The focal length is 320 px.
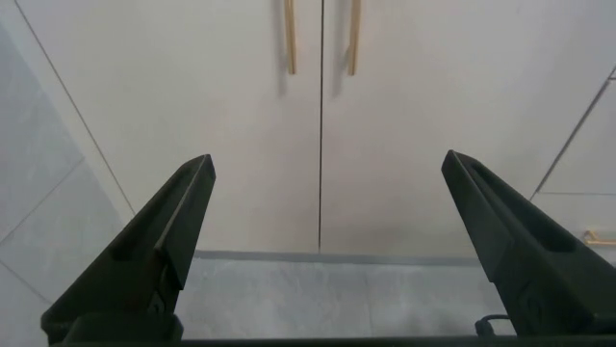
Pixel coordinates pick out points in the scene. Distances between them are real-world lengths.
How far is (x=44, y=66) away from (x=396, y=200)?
0.633 metres

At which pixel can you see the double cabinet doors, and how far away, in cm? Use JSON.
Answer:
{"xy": [322, 135], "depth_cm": 52.6}

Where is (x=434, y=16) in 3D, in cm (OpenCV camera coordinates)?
(16.4, -20.7, 39.8)

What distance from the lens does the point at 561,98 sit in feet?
1.535

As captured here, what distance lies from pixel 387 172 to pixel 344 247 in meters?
0.241

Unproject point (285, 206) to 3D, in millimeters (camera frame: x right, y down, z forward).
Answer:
(-45, 59, 644)

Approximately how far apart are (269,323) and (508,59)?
2.276ft

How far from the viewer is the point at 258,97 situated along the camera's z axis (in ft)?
1.589

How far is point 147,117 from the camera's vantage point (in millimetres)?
514

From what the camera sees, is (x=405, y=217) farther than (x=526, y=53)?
Yes

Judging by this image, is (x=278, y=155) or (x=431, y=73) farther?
(x=278, y=155)

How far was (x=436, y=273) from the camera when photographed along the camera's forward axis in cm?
81.4

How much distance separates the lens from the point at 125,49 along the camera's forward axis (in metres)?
0.442

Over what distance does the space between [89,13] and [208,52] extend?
0.159 m

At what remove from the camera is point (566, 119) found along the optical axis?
489 mm

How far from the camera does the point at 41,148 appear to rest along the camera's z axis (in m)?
0.496

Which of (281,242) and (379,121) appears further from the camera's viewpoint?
(281,242)

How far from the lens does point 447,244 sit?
710mm
